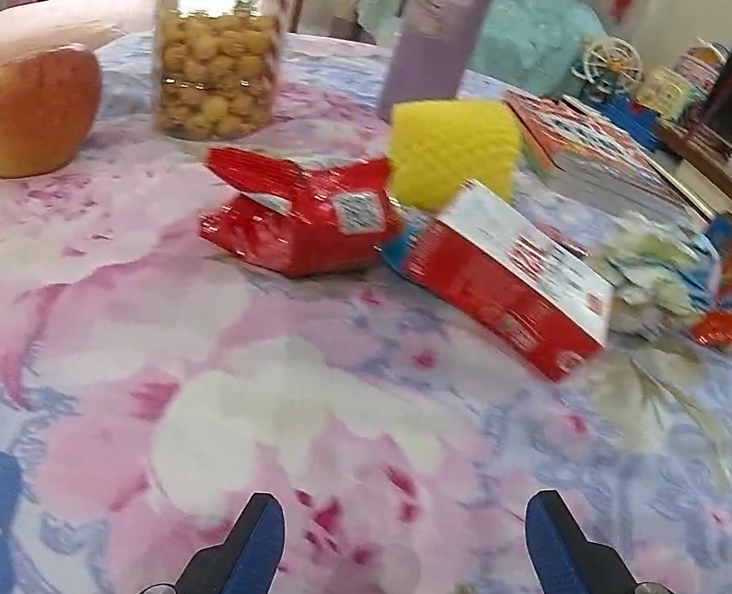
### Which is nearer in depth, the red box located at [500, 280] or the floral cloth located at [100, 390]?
The floral cloth

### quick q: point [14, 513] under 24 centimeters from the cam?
Yep

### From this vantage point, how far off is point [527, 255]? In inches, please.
~8.9 inches

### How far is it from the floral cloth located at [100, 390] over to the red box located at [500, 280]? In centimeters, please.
~17.2 centimeters

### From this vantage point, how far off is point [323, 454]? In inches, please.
~6.5 inches

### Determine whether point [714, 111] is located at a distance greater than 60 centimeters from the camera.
Yep

